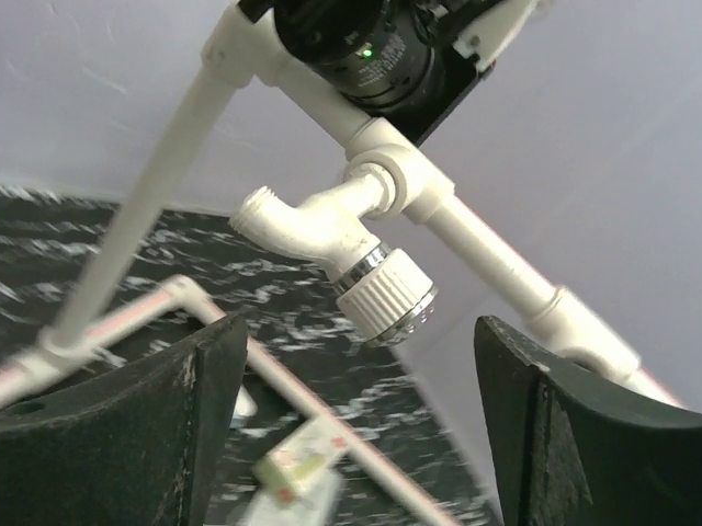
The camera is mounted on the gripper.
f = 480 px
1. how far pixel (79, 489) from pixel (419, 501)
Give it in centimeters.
62.0 cm
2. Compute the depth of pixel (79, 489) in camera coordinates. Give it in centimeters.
6.8 cm
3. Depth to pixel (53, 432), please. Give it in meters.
0.063 m
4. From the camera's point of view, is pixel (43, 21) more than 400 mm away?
yes
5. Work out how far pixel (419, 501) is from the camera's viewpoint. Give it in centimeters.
60.7 cm
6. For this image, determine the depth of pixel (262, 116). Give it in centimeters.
78.3 cm
